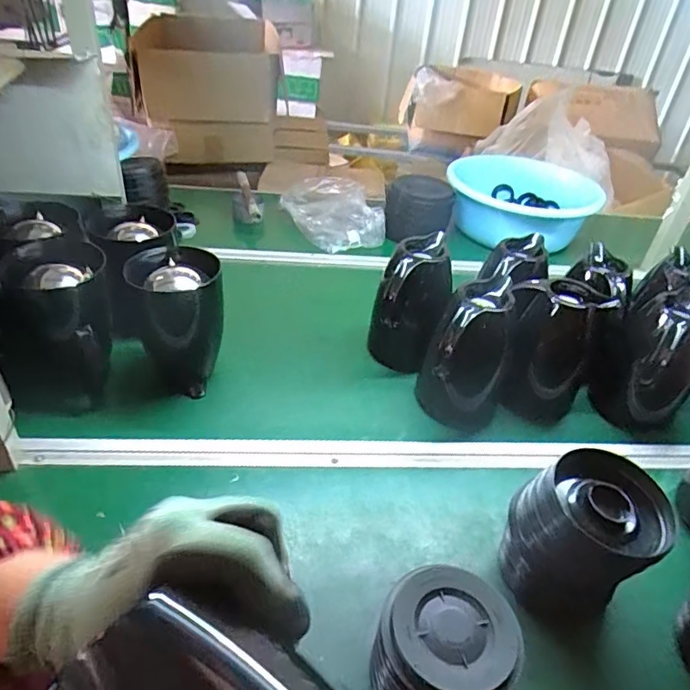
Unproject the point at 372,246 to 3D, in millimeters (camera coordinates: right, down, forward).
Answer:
(64, -231, 1249)

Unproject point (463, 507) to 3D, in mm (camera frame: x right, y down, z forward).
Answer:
(155, 213, 698)

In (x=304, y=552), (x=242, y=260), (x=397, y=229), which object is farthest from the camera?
(x=397, y=229)

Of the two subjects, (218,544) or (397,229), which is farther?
(397,229)

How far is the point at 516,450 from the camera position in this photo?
0.770 metres

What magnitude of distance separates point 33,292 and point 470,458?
25.26 inches

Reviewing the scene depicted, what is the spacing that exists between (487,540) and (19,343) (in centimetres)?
71.8

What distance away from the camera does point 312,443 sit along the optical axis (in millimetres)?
746

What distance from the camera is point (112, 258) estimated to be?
0.784 metres

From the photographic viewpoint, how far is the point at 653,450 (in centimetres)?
81.8

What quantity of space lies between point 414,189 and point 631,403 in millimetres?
698

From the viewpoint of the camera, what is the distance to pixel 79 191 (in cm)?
104.4

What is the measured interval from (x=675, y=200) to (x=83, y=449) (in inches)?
49.97

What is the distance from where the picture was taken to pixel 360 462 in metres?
0.737

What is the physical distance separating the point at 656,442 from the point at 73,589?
85.0 centimetres

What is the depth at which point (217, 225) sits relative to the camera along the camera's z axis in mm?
1280

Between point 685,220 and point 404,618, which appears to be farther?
point 685,220

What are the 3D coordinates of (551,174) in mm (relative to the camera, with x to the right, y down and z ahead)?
(546, -453, 1411)

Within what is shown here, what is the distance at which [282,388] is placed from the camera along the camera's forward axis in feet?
2.907

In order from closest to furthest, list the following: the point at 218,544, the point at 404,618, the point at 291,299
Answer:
the point at 218,544, the point at 404,618, the point at 291,299

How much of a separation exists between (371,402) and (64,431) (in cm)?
44.6

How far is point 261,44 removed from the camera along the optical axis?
2153 mm
